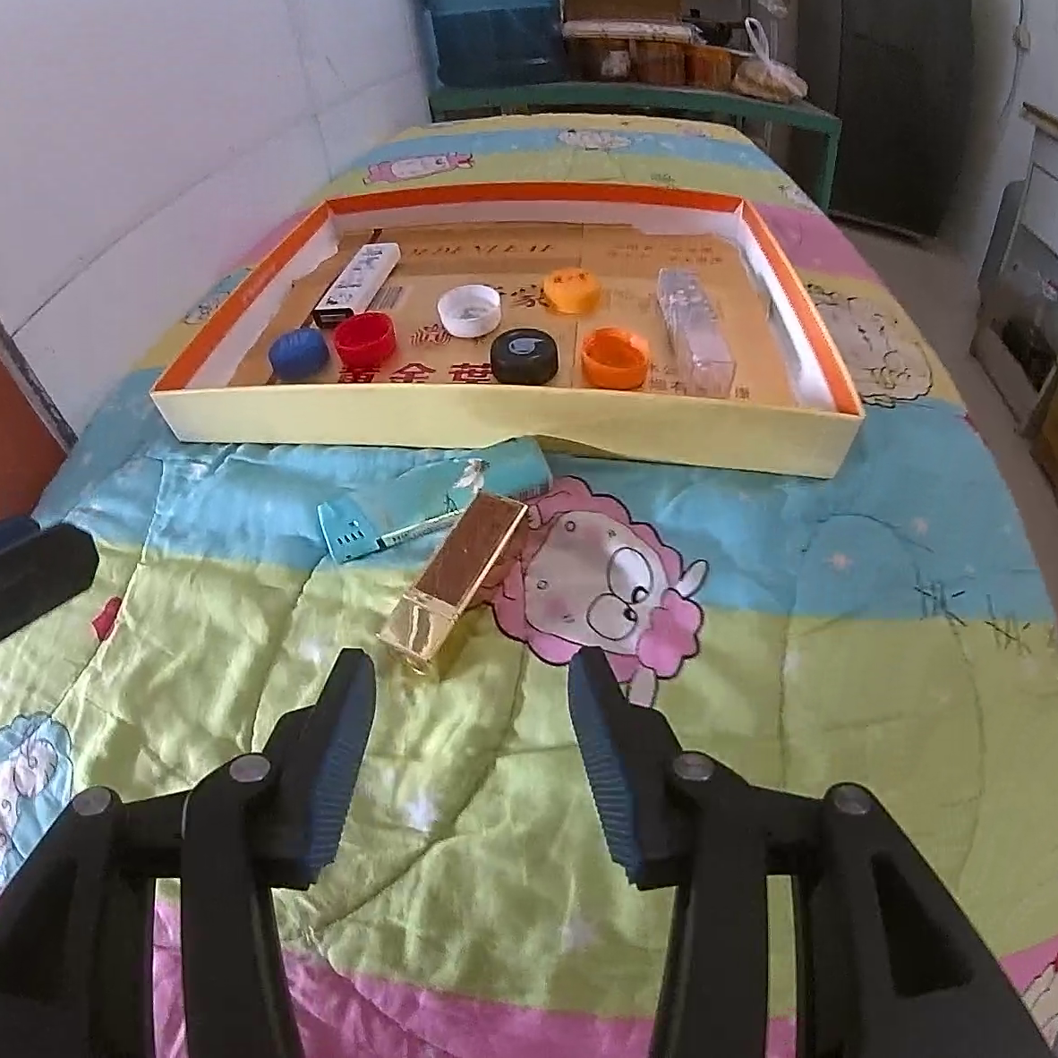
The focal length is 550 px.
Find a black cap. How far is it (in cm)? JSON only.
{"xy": [524, 356], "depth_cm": 22.9}
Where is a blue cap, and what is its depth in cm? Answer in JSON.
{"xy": [300, 353], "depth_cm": 25.5}
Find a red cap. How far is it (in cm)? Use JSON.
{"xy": [364, 340], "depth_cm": 26.9}
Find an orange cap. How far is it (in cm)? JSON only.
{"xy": [573, 292], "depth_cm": 25.8}
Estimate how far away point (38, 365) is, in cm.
23.7
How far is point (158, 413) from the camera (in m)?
0.265
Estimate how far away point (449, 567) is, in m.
0.165
